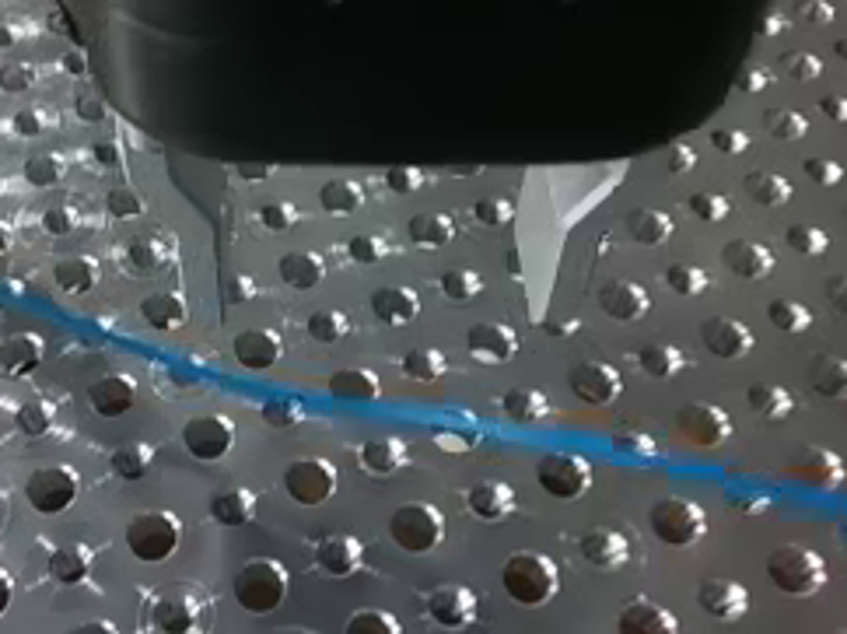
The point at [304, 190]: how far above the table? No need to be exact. 0 mm
